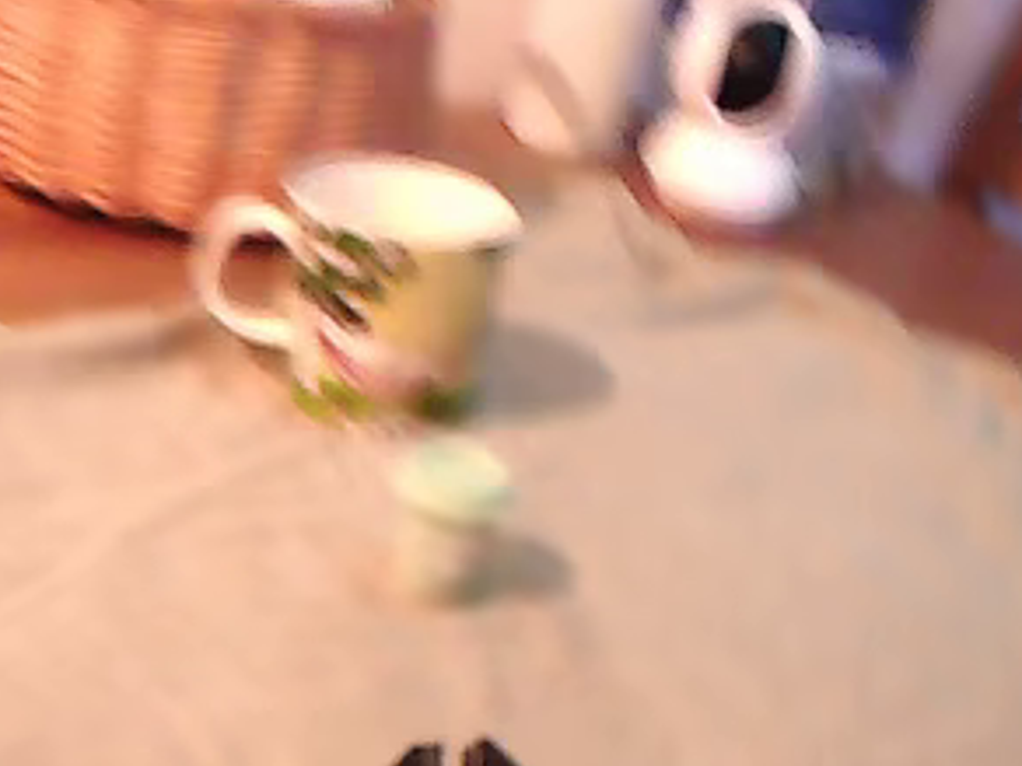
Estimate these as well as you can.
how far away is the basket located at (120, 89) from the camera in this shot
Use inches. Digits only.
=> 26.1
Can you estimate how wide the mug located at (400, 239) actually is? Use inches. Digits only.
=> 4.3
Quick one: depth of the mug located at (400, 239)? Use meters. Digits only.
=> 0.529
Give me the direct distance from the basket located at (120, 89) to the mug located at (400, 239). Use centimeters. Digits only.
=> 19.4
